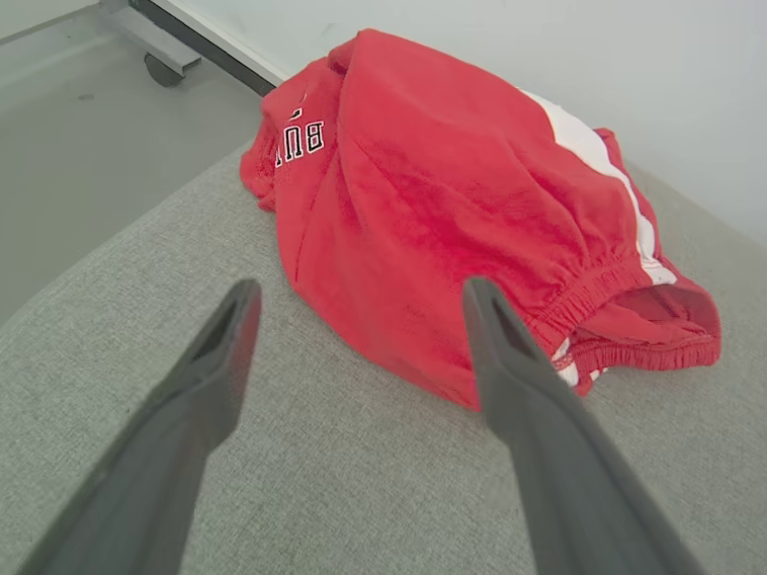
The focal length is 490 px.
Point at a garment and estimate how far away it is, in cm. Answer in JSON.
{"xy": [434, 180], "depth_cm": 24.6}
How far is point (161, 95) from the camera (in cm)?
87.5
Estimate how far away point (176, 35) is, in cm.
87.8
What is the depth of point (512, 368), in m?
0.08
